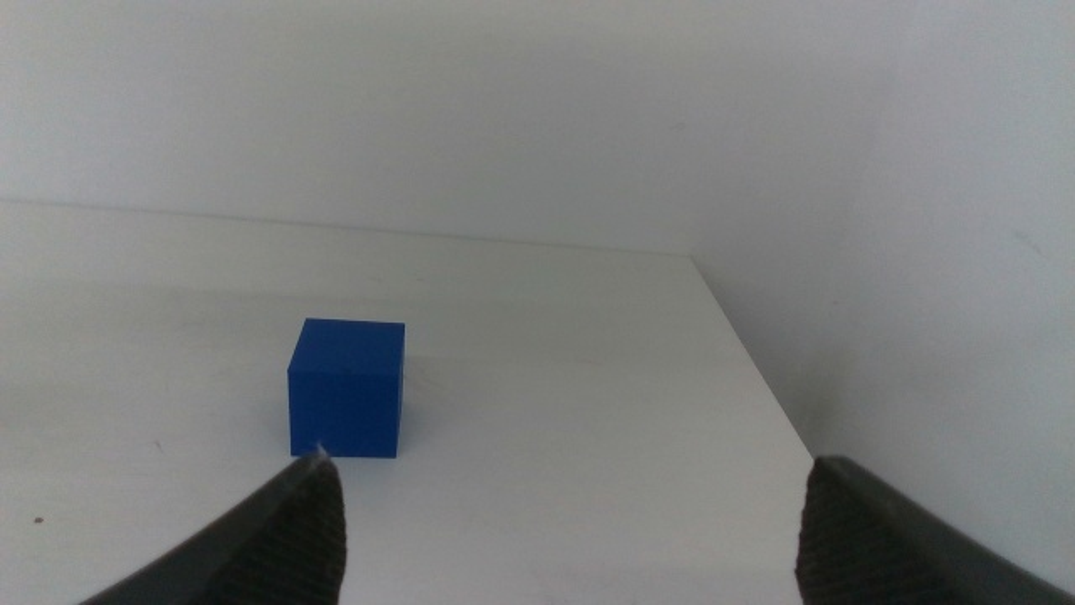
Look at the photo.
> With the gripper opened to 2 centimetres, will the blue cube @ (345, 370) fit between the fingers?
No.
